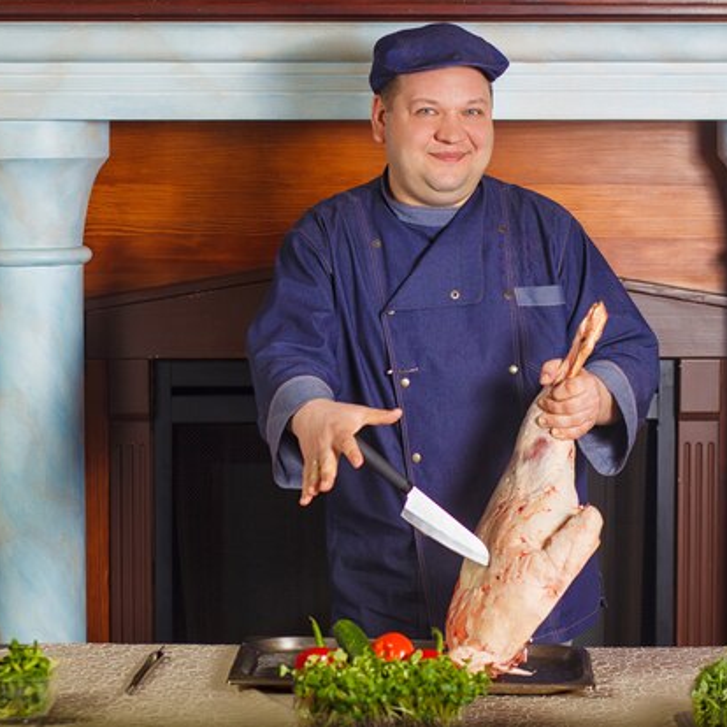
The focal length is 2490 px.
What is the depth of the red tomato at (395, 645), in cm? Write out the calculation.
Endpoints: (371, 648), (415, 648)
Real size ~ 5.6 cm
Apparent size = 415 - 371 = 44 px
Depth = focal length * real size / apparent size = 2490 * 5.6 / 44 = 316.9 cm
